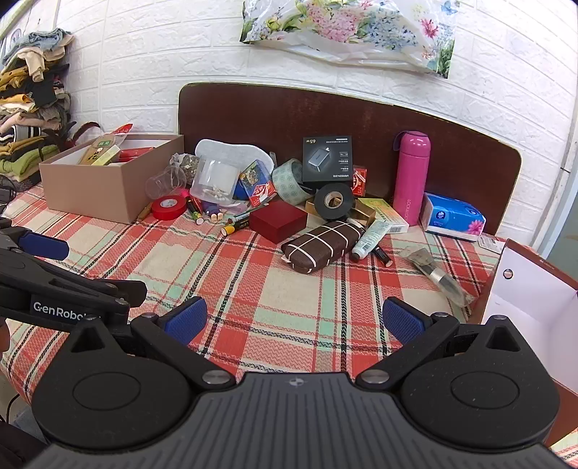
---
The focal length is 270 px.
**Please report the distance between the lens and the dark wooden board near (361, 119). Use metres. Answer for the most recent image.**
0.527

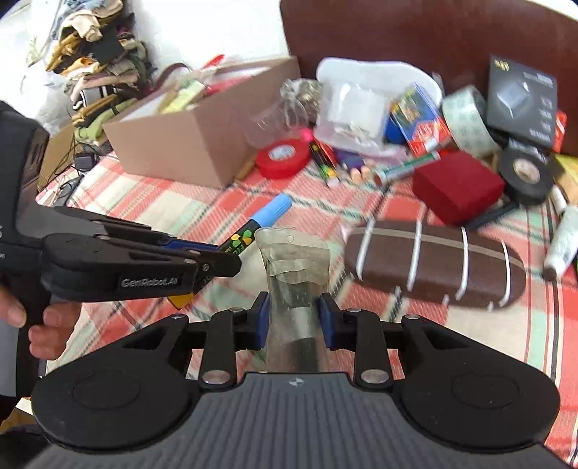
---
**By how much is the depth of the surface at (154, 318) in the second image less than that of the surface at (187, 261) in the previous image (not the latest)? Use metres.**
0.167

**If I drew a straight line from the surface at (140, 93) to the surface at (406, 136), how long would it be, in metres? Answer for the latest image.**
0.658

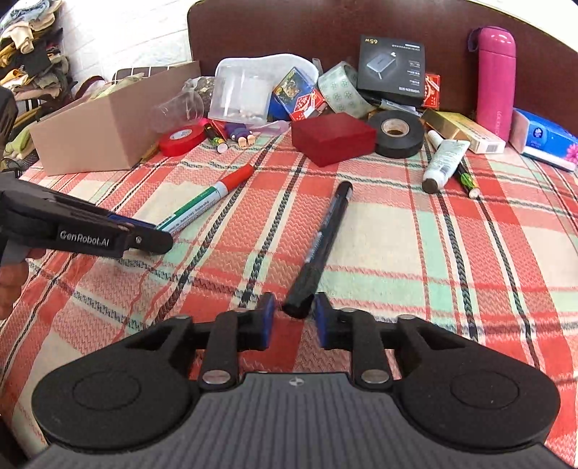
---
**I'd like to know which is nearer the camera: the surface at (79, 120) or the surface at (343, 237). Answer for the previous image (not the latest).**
surface at (343, 237)

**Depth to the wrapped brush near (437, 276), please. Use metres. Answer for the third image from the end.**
0.394

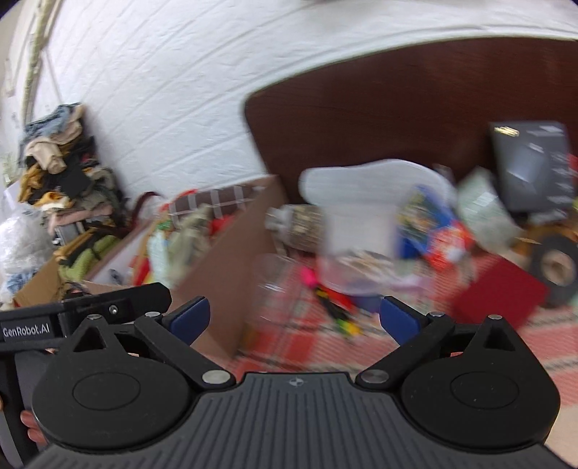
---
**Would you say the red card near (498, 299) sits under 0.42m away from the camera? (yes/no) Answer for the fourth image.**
Yes

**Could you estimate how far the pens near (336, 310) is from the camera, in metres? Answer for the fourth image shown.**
0.280

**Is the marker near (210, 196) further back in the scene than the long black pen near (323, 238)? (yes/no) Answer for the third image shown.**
Yes

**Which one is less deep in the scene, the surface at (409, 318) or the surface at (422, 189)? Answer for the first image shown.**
surface at (409, 318)

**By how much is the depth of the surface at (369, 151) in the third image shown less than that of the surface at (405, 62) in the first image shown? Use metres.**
0.136

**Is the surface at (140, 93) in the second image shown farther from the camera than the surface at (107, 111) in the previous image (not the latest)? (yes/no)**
Yes

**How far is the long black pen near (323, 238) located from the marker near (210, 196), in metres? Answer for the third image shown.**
0.117

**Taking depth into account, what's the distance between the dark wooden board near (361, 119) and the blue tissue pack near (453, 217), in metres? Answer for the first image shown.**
0.281

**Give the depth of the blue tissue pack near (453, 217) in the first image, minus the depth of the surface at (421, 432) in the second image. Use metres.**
0.454

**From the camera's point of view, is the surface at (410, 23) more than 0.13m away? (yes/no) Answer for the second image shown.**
Yes

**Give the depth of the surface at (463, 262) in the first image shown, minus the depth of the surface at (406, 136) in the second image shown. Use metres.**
0.130

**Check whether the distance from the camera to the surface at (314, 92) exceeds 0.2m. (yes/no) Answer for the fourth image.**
Yes

